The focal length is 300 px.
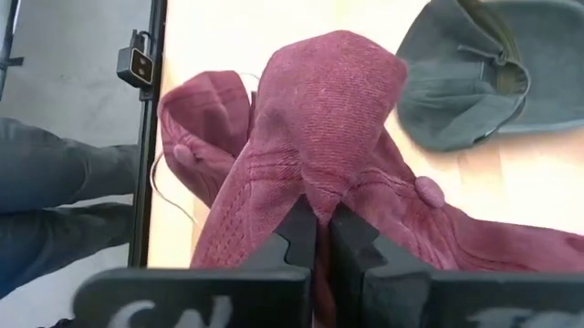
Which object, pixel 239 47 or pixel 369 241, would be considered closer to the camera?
pixel 369 241

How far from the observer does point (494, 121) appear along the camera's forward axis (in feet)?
1.030

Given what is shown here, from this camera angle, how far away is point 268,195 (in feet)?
0.351

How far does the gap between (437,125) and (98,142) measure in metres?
1.799

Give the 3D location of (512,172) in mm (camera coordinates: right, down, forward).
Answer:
(258, 10, 342)

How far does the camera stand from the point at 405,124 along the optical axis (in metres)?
0.378

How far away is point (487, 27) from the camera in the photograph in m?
0.347

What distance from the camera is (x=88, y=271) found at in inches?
52.99

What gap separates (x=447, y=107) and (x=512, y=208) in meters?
0.135

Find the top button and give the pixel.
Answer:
(429,192)

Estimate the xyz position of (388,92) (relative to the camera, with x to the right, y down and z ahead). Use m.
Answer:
(0.034, -0.025, 0.103)

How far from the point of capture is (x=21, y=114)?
1.881 m

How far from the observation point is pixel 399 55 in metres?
0.396

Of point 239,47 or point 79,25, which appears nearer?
point 239,47

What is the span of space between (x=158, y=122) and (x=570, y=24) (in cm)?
55.8

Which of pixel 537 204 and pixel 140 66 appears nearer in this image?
pixel 537 204

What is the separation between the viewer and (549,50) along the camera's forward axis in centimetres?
33.7

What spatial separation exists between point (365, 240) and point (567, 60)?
1.342 feet
